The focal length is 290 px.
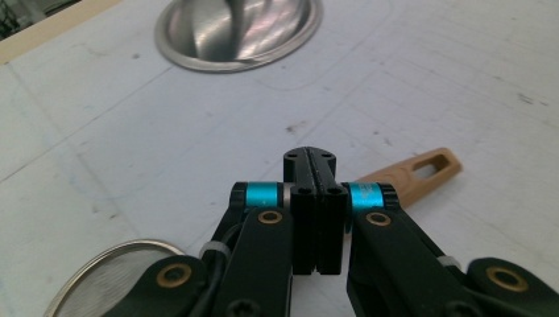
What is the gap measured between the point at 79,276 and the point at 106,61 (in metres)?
0.18

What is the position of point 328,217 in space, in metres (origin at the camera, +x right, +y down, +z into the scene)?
(0.012, 0.015, 0.072)

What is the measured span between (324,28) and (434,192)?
6.13 inches

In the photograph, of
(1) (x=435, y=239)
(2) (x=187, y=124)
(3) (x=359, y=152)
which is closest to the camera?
(1) (x=435, y=239)

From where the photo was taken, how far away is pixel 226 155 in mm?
176

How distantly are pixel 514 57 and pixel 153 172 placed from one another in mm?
252

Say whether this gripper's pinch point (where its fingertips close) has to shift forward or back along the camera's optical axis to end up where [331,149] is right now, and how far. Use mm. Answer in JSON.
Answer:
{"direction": "forward", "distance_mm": 57}

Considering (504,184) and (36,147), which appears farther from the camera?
(36,147)

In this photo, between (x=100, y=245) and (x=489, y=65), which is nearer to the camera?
(x=100, y=245)

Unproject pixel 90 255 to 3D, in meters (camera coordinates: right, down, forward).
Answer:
(-0.100, 0.051, 0.150)

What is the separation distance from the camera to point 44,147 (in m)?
0.19

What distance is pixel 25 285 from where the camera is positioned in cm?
14.4

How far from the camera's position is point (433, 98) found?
18.4 cm

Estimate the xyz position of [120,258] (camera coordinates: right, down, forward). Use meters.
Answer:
(-0.082, 0.051, 0.147)

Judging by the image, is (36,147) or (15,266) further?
(36,147)

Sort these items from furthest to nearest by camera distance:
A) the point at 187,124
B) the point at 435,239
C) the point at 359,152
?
the point at 187,124 > the point at 359,152 > the point at 435,239

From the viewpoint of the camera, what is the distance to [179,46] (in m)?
0.23

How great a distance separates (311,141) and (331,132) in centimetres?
1.4

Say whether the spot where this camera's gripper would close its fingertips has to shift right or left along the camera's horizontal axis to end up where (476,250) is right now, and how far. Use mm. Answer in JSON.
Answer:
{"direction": "right", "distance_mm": 83}

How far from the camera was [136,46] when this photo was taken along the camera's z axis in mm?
245

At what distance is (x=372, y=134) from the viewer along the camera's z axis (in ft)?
0.57

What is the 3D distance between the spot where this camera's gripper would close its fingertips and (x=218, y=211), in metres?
0.06

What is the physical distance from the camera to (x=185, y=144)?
7.21 inches

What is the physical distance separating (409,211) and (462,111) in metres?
0.08

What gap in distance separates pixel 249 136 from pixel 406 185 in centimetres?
9.5

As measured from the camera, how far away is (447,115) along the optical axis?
0.576 feet

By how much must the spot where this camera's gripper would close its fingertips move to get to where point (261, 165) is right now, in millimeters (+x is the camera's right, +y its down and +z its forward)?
(-20, -3, 55)
